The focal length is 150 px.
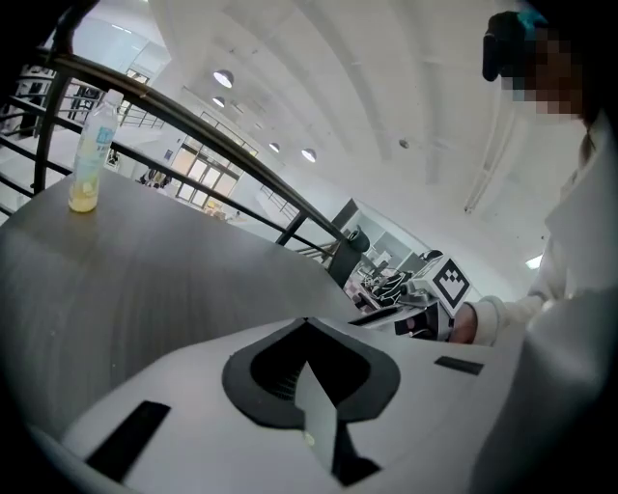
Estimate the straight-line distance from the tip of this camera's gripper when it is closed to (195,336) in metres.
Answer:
0.17

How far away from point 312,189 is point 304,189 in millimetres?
371

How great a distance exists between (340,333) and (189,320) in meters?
0.20

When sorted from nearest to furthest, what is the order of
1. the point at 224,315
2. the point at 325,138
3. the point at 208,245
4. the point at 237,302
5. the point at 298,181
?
the point at 224,315 → the point at 237,302 → the point at 208,245 → the point at 325,138 → the point at 298,181

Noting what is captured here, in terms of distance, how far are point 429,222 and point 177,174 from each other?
3906mm

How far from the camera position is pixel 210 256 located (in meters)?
0.29

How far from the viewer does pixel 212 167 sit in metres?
5.43

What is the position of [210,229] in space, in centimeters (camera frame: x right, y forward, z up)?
(-27.6, 38.4, 4.9)

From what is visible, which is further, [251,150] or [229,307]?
[251,150]

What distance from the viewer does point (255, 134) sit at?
5331mm

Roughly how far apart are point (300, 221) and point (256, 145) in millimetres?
7217

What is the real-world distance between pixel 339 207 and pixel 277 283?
14.338 feet

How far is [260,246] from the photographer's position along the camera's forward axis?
54.4 centimetres

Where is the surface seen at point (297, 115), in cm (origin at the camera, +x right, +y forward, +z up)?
(-22.8, 390.8, 438.9)

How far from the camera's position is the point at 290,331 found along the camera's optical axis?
85 millimetres

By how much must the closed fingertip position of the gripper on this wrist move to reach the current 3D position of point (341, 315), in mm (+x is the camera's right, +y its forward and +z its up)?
(132, 405, -215)

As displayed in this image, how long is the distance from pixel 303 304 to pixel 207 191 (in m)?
0.57

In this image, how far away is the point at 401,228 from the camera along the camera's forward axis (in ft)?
9.74

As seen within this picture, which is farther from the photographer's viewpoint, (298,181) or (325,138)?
(298,181)

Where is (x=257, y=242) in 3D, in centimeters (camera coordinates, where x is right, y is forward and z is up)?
(-18.7, 55.8, 1.2)

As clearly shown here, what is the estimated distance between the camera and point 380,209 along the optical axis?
3.39 metres

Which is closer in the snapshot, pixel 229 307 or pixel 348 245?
pixel 229 307

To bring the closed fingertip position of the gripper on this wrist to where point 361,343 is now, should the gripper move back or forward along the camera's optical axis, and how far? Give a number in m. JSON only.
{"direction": "back", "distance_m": 0.042}

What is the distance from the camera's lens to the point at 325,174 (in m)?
4.77

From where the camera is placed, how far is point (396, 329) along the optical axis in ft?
0.53

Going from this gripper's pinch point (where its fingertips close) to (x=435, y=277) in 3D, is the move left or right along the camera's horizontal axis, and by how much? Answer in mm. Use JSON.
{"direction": "right", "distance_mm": 170}

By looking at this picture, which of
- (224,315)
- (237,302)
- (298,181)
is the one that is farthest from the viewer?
(298,181)
